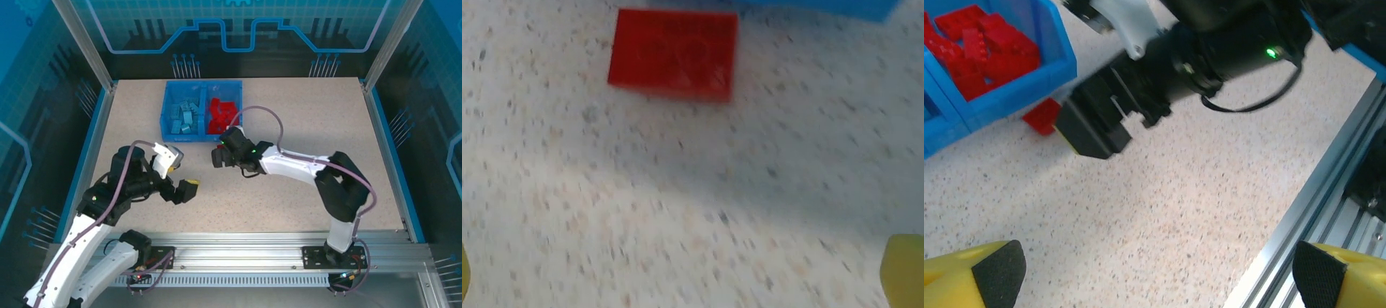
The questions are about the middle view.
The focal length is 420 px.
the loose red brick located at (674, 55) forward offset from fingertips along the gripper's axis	85 mm
